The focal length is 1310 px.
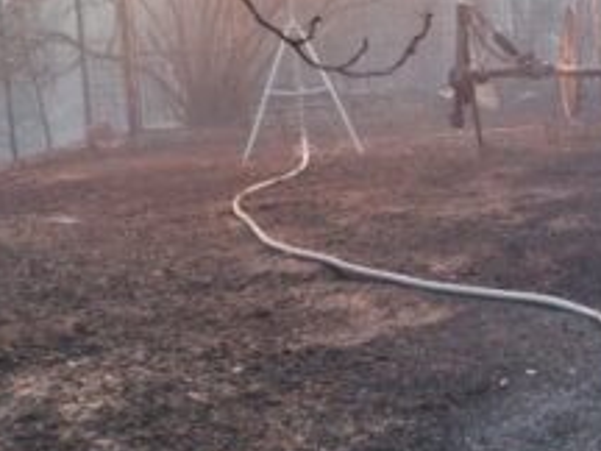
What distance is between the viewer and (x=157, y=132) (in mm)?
15742

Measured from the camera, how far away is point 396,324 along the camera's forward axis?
585 centimetres

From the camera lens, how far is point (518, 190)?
8865 mm

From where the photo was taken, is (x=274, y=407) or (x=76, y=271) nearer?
(x=274, y=407)

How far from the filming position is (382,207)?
8748 millimetres

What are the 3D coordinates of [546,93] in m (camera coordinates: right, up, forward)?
(3.11, 1.68, 16.43)

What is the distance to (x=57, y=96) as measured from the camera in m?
26.0

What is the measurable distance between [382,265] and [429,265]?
27 cm

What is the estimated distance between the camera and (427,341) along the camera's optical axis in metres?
5.55

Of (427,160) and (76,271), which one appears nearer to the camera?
(76,271)

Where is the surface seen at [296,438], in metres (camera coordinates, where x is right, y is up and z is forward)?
(0.00, -0.72, 4.54)

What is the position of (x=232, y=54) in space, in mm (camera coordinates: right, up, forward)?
(-762, 2020, 15922)

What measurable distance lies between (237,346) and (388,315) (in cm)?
71

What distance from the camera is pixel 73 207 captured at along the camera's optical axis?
10.0 meters

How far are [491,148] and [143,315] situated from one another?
5384mm

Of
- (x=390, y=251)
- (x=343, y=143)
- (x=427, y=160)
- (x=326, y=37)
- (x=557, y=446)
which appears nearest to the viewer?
(x=557, y=446)

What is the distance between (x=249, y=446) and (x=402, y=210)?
4221 millimetres

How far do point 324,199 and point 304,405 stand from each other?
4.52 meters

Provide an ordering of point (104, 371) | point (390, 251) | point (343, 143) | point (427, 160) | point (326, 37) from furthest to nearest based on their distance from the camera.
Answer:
point (326, 37)
point (343, 143)
point (427, 160)
point (390, 251)
point (104, 371)

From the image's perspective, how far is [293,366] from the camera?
5.37m

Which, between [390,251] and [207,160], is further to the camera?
[207,160]

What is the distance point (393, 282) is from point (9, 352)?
179cm

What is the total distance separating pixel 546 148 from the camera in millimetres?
10785
